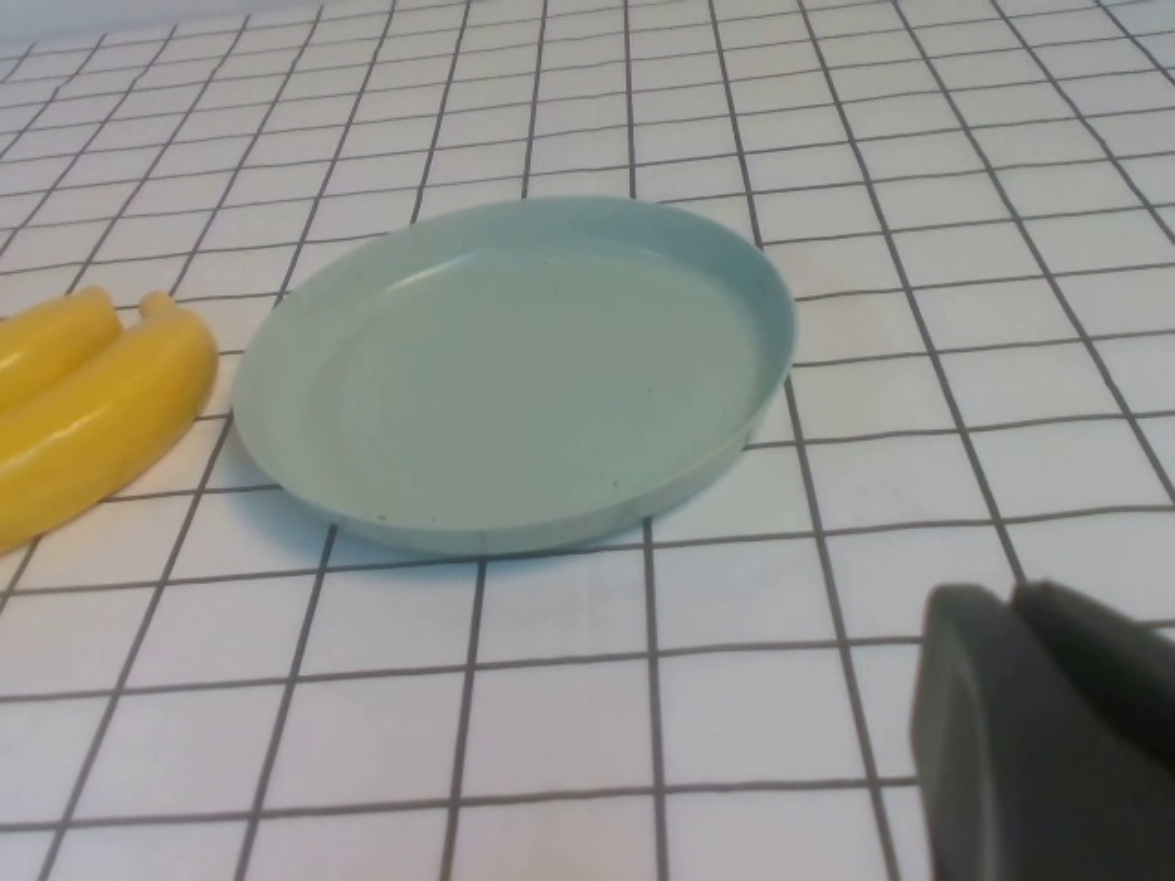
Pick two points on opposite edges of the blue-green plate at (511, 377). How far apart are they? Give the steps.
Actual span ~ 18.6 cm
Opposite edges: (239, 429), (793, 325)
Apparent span = sqrt((793 - 239)**2 + (429 - 325)**2) = 564 px
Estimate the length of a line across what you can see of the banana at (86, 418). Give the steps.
Actual span ~ 4.0 cm
Opposite edges: (57, 382), (134, 478)
Apparent span = sqrt((134 - 57)**2 + (478 - 382)**2) = 123 px
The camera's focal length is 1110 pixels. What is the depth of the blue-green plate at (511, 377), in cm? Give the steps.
Distance from the camera = focal length * actual span / apparent span = 1110 * 18.6 / 564 = 36.6 cm
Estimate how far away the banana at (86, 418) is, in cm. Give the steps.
Distance from the camera = focal length * actual span / apparent span = 1110 * 4.0 / 123 = 36.1 cm
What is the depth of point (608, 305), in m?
0.414
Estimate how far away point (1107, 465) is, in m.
0.323
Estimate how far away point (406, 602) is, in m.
0.319
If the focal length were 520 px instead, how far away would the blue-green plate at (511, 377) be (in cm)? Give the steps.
Distance from the camera = focal length * actual span / apparent span = 520 * 18.6 / 564 = 17.1 cm
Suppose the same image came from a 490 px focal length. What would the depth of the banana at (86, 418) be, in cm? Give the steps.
Distance from the camera = focal length * actual span / apparent span = 490 * 4.0 / 123 = 15.9 cm
